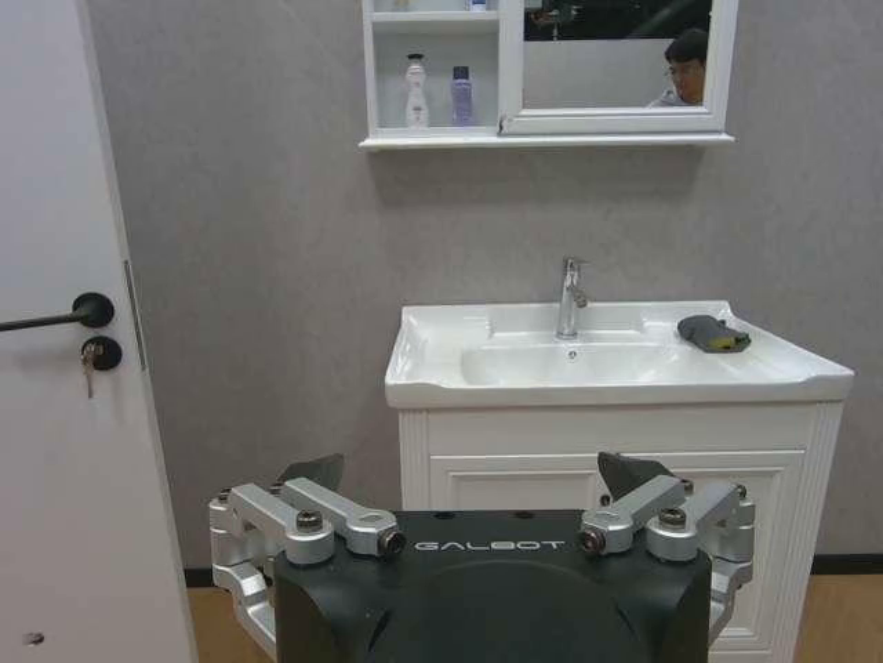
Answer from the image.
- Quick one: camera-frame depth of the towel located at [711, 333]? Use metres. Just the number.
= 1.183
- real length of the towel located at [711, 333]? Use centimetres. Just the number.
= 15.3
